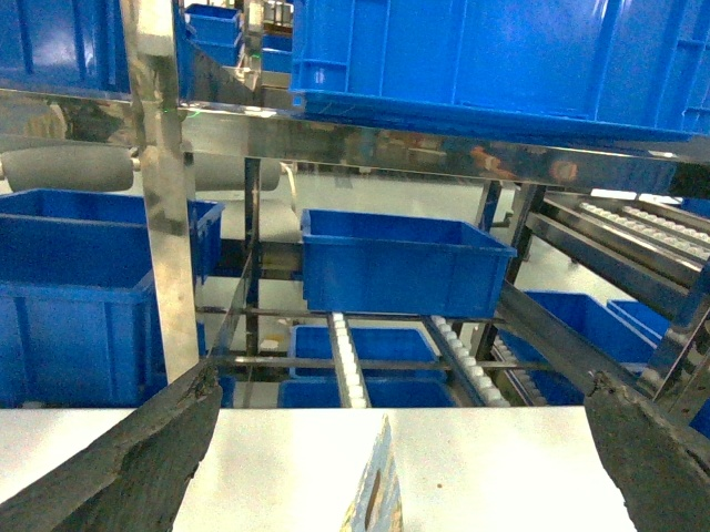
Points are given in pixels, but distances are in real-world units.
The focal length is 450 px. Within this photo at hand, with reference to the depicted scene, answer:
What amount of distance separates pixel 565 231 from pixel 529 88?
2.429 ft

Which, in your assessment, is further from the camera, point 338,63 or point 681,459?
point 338,63

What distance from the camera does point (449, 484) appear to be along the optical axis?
48.3 centimetres

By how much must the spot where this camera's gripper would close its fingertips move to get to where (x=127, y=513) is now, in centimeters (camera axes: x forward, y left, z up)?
(-3.5, 4.5, -1.3)

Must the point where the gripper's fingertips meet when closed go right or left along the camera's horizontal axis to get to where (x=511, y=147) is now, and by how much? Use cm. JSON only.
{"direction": "right", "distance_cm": 12.7}

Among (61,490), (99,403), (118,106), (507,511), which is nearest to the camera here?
(61,490)

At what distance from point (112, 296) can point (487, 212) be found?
95.2cm

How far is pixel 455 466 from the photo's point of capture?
19.86 inches

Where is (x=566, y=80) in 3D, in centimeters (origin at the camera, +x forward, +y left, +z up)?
(38.9, -17.7, 17.2)

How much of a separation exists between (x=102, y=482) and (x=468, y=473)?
0.499 m

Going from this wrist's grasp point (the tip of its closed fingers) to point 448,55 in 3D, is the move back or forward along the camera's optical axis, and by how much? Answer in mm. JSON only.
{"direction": "forward", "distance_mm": 269}

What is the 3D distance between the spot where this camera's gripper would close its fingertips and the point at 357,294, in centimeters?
85.9

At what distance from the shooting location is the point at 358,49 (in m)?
0.359

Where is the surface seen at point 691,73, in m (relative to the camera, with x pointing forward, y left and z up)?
(0.401, -0.294, 0.182)

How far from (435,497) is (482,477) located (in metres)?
0.064

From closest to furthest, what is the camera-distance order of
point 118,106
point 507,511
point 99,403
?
point 118,106
point 507,511
point 99,403

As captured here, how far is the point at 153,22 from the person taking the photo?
330mm

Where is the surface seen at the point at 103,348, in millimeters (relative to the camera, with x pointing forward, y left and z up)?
(556, 327, -92)

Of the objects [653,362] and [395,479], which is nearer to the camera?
[395,479]

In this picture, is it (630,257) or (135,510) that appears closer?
(135,510)

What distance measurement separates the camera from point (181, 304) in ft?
1.479

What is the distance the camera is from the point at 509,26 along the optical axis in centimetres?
36.9

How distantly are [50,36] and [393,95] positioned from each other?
495mm

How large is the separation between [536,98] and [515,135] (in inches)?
1.76

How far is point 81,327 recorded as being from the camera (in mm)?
543

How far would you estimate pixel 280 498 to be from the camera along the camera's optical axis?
446mm

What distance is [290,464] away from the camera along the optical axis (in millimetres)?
480
